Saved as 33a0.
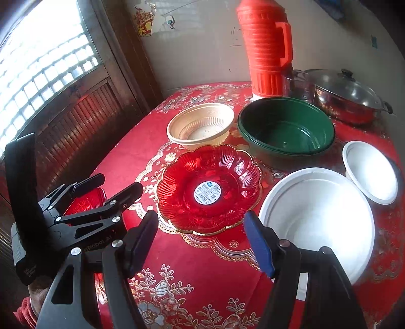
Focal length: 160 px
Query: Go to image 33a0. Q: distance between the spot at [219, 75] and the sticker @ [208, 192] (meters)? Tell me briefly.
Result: Approximately 0.547m.
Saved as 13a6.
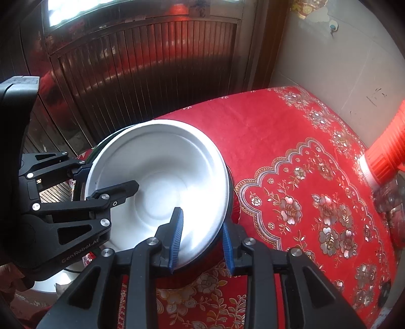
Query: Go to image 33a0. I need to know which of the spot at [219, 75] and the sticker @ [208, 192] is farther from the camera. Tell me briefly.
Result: The farther one is the spot at [219, 75].
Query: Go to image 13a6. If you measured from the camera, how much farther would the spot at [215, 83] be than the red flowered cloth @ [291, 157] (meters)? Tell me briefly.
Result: Roughly 0.308m farther from the camera.
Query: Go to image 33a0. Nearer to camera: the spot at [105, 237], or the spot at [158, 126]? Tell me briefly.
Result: Going with the spot at [105, 237].
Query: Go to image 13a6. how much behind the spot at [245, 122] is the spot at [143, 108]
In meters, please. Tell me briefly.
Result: 0.186m.
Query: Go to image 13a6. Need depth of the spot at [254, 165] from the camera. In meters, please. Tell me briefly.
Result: I'd say 0.256m.
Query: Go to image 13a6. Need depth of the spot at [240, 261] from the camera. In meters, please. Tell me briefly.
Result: Maybe 0.068m.
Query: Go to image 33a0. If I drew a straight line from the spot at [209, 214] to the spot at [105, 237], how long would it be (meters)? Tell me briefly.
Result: My estimate is 0.154m.
